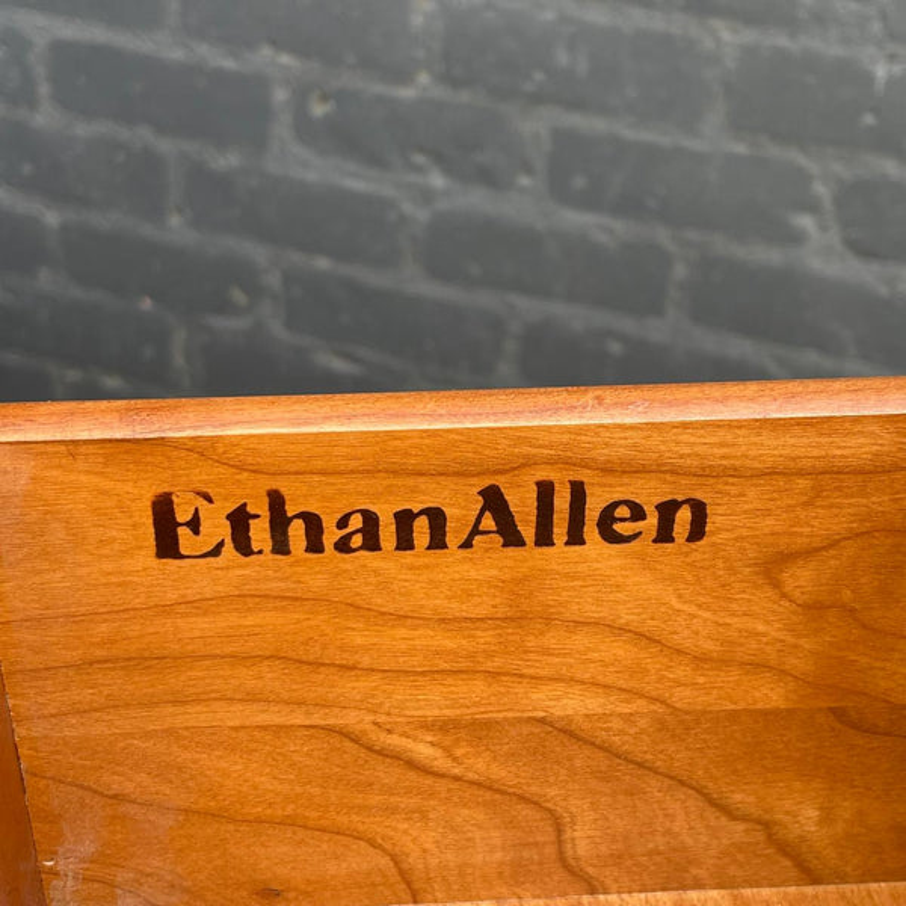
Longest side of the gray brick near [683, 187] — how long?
200mm

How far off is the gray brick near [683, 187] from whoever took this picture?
1507mm

